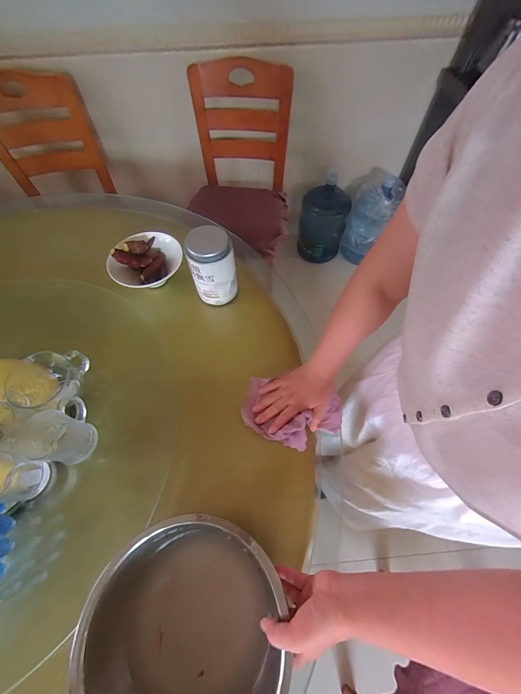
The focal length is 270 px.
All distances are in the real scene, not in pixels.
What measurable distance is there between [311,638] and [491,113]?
0.494m

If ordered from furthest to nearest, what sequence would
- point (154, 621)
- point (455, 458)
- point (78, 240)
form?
point (78, 240) > point (154, 621) > point (455, 458)

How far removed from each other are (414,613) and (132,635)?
35.9 centimetres

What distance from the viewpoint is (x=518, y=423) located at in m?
0.198

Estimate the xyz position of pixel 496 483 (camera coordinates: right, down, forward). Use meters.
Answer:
(0.192, 0.111, 0.222)

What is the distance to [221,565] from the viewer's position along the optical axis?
45.8 centimetres

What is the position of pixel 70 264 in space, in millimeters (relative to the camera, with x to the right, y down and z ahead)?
(-595, -257, 857)

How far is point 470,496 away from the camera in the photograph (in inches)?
10.57

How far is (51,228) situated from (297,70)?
41.66 inches

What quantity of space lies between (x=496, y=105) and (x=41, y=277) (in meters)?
1.055

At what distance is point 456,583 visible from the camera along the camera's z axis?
0.913 feet

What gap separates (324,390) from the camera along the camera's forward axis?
53.2 centimetres

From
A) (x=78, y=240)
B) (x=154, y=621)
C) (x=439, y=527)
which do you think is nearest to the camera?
(x=154, y=621)

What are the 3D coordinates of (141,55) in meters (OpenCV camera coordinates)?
(-0.473, -1.155, 1.083)

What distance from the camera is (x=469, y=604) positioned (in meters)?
0.257

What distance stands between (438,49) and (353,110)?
1.128ft

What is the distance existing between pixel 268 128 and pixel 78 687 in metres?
1.636

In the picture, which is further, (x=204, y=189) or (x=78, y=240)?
(x=204, y=189)

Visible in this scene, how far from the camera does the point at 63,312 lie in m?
0.755

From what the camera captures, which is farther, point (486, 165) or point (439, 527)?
point (439, 527)

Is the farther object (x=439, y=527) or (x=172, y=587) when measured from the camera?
(x=439, y=527)

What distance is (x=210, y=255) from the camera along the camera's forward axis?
0.548 meters

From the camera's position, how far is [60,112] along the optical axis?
127.8 cm
